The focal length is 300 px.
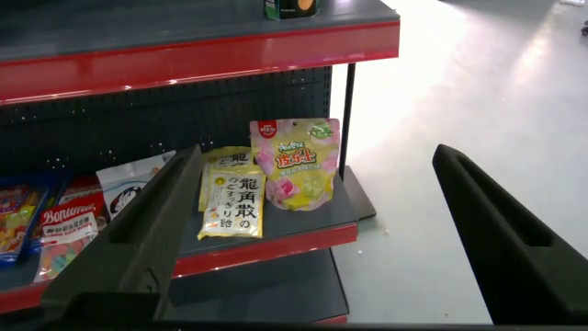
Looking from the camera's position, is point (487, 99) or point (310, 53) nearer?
point (310, 53)

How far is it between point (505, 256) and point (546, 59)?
2767 millimetres

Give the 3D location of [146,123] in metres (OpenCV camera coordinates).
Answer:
(-0.351, -0.102, 0.710)

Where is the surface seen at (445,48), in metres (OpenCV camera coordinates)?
(1.122, -0.882, 2.225)

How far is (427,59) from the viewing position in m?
2.11

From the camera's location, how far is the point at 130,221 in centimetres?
8.3

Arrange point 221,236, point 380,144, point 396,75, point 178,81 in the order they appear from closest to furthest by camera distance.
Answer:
point 178,81
point 221,236
point 380,144
point 396,75

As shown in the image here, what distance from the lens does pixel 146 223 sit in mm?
83

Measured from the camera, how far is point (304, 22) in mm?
327

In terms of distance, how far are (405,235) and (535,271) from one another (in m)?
1.20

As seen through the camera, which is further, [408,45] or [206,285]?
[408,45]

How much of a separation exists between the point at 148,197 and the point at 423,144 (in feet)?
5.27

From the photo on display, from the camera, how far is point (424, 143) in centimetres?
153.6

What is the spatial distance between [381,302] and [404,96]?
1.25 m

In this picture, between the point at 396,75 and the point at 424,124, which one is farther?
the point at 396,75

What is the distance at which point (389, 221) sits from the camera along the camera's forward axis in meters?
1.23

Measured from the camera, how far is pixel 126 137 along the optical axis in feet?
2.38

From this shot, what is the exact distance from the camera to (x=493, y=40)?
7.567 ft

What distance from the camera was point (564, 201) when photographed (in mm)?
1278

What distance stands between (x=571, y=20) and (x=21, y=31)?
360.6 centimetres

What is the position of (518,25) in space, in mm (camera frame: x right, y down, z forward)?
(1873, -1184, 2498)

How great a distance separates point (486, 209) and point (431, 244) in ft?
3.91

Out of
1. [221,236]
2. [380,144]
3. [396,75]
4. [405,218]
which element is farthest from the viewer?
[396,75]
